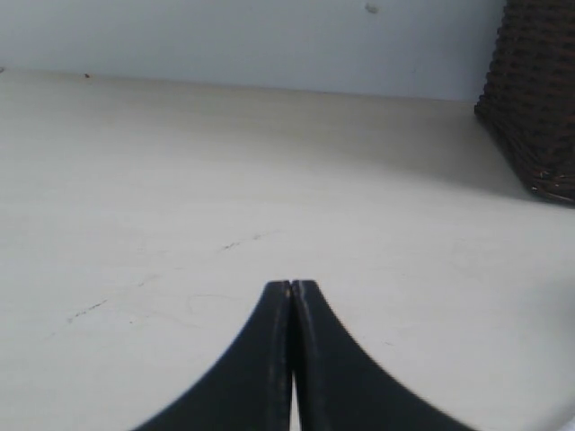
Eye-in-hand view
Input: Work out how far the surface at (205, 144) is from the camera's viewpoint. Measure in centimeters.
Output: That's 51.7 cm.
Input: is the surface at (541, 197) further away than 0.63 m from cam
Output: no
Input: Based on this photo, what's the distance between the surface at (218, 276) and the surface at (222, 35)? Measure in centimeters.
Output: I'd say 39.6 cm.
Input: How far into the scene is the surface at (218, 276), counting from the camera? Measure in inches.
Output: Depth: 13.8 in.
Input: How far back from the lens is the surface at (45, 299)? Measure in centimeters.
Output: It's roughly 32.0 cm from the lens.
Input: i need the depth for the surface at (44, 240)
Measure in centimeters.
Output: 36.7 cm.
